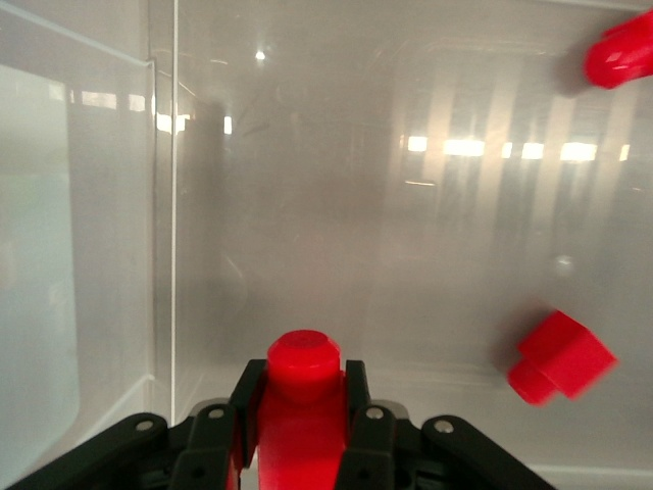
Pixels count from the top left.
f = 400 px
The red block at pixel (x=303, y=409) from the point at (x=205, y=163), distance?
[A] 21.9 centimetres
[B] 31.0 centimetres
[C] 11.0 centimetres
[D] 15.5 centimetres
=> D
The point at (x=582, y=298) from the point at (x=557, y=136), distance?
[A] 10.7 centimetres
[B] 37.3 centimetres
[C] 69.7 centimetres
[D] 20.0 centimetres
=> A
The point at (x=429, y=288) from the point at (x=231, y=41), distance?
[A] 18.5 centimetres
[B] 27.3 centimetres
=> A
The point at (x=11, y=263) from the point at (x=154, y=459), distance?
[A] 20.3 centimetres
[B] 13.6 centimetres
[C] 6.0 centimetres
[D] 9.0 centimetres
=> A
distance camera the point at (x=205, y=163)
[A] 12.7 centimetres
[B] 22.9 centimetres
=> B
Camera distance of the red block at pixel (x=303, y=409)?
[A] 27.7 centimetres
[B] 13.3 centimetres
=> B
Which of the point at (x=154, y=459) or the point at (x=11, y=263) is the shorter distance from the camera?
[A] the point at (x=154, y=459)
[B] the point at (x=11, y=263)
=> A
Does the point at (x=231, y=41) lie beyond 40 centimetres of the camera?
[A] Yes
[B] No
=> B
